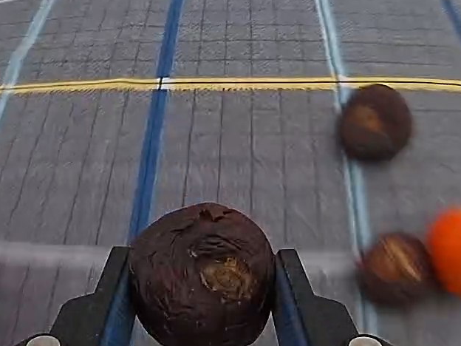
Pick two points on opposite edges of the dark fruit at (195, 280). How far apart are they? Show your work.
Actual span ≈ 3.3 cm
Opposite edges: (132, 280), (273, 280)
Span in the image = 273 - 132 = 141 px
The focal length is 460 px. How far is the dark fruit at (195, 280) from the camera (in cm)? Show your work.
Depth = focal length × actual span / span in the image = 460 × 3.3 / 141 = 10.8 cm
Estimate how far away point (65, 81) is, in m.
0.27
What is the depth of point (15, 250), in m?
0.20
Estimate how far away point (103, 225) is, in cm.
21.0
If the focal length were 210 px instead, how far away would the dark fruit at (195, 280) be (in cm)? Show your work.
Depth = focal length × actual span / span in the image = 210 × 3.3 / 141 = 4.9 cm
